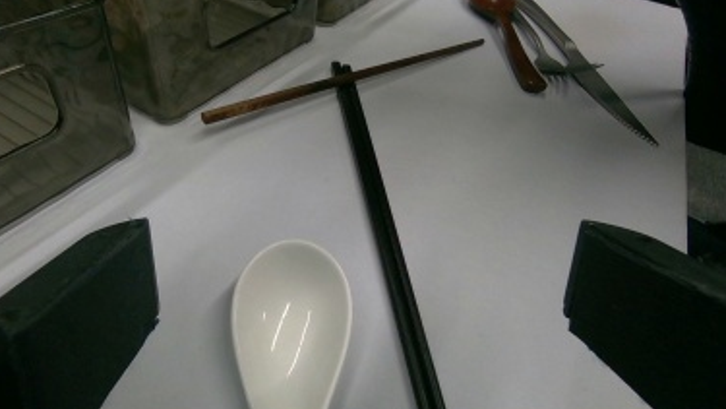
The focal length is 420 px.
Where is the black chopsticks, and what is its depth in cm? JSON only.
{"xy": [388, 243], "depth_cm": 18.8}
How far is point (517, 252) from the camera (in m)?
0.198
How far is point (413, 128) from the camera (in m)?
0.256
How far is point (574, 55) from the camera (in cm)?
33.8
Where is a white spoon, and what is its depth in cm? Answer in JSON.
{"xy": [293, 326], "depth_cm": 14.7}
